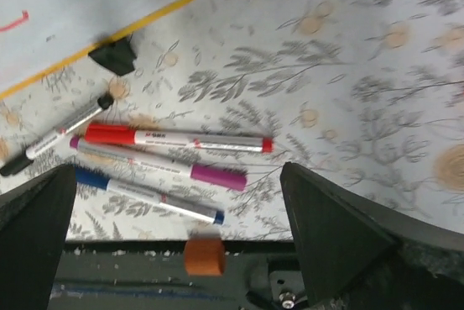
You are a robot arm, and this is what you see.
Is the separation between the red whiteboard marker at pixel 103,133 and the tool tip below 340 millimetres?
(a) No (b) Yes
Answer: (b)
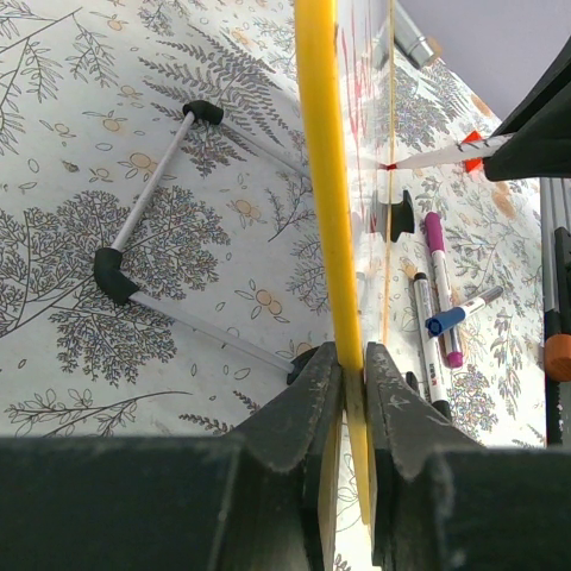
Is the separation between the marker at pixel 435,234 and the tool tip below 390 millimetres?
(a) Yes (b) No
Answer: (a)
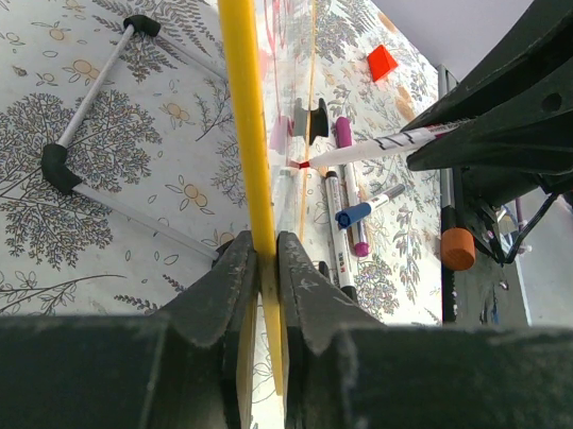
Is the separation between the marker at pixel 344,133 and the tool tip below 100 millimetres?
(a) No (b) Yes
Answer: (a)
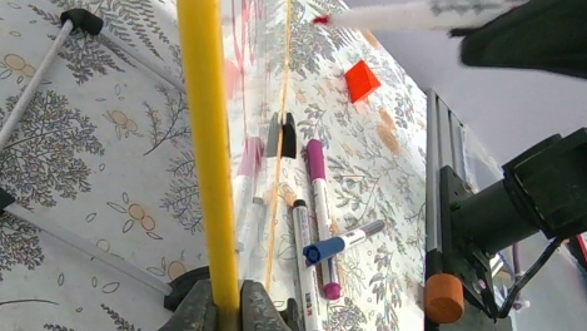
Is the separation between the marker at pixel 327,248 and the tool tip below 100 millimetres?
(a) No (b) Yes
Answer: (a)
